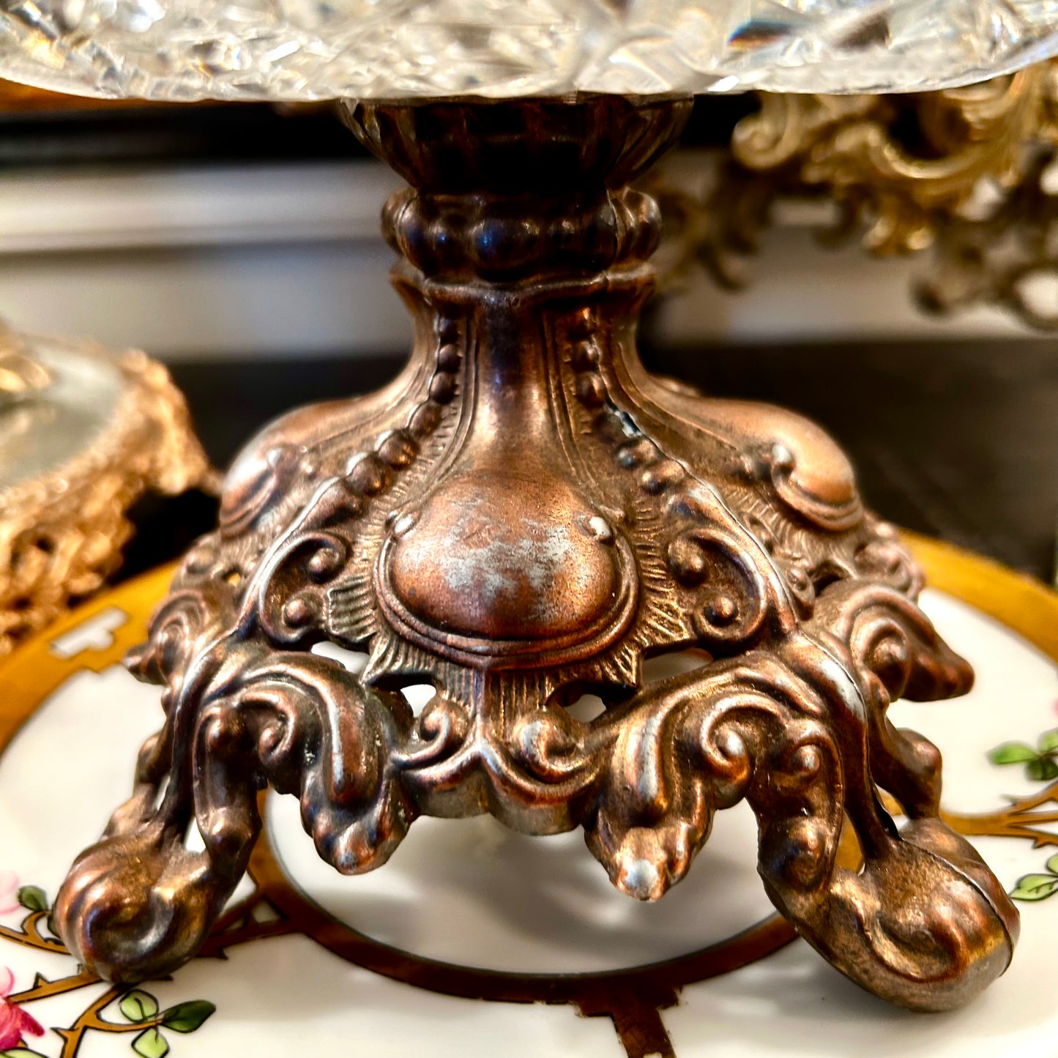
For this image, determine the depth of the ornate metal stand @ column 544, row 600.

about 194 millimetres

How much is the width of the curled scroll leg @ column 900, row 893?

about 22 millimetres

How wide is the ornate metal stand @ column 544, row 600, so I know how far to open the claw?

about 121 millimetres

